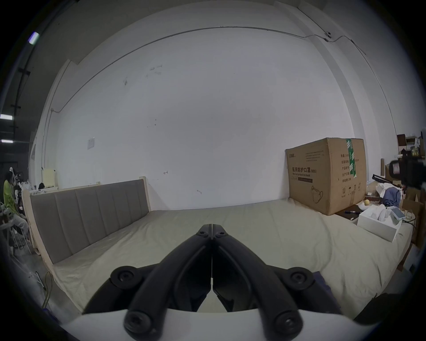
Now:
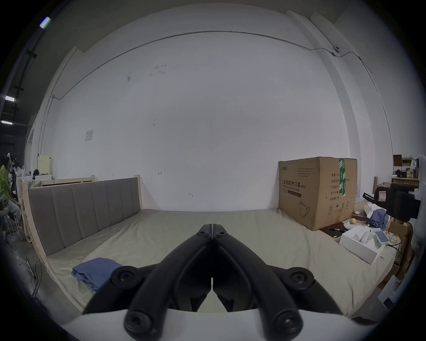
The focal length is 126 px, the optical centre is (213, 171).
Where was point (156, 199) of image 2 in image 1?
[164, 199]
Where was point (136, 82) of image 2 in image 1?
[133, 85]
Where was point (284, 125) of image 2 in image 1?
[286, 113]
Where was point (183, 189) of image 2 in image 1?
[190, 187]
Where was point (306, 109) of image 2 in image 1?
[306, 95]
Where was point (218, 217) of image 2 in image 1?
[229, 212]
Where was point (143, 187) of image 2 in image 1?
[149, 188]
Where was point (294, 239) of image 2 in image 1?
[311, 226]
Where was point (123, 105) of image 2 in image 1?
[122, 110]
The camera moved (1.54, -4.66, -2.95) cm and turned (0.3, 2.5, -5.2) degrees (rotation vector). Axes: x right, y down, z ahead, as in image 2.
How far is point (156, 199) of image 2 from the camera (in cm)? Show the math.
Same point in image 1: (164, 199)
Lens distortion: too large to triangulate
Depth by eye ≈ 126.3 cm
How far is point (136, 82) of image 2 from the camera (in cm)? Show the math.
Same point in image 1: (133, 85)
Lens distortion: too large to triangulate
Depth by eye ≈ 125.0 cm
